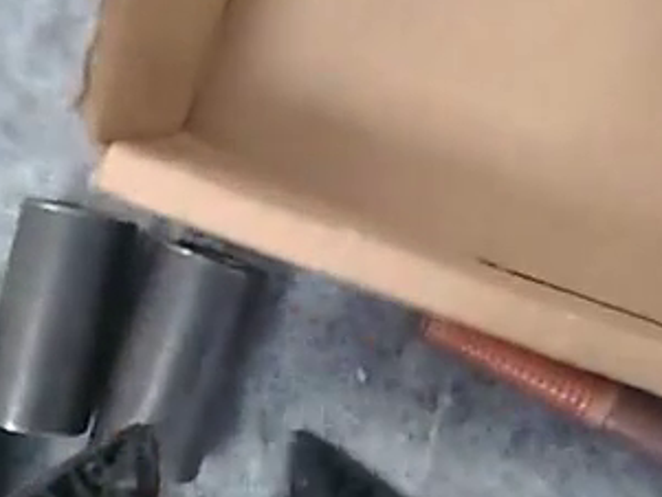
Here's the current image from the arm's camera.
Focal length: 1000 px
depth at the spot at pixel (225, 89) (millimeters)	162
the spot at pixel (660, 117) depth (millimeters)	160
estimated depth of the spot at pixel (586, 14) (millimeters)	160
